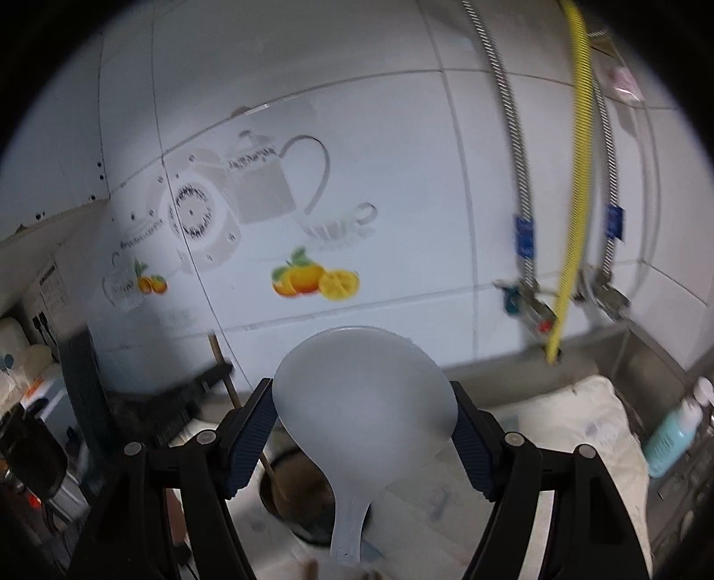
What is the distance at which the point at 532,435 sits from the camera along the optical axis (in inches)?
11.96

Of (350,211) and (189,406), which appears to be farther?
(350,211)

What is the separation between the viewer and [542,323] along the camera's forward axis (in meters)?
0.234

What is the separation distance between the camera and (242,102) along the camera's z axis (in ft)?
0.702

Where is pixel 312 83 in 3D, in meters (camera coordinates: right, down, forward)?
(-0.047, -0.230, 0.207)

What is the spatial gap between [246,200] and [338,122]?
0.128 meters

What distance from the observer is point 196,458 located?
61 millimetres

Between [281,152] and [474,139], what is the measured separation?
7.91 inches

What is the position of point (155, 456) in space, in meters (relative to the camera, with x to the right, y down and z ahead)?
(-0.066, 0.048, 0.061)

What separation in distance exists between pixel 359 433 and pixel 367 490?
29 mm

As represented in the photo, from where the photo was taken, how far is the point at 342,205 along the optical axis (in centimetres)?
26.6

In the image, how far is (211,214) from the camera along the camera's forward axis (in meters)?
0.271

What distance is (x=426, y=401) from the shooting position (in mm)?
103

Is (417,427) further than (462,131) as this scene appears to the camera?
No

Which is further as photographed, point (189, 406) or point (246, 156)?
point (246, 156)

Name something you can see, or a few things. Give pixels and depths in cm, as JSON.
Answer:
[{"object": "paddle", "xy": [364, 402], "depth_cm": 10.6}]

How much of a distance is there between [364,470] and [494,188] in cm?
28.5

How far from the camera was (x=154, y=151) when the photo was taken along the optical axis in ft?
0.755
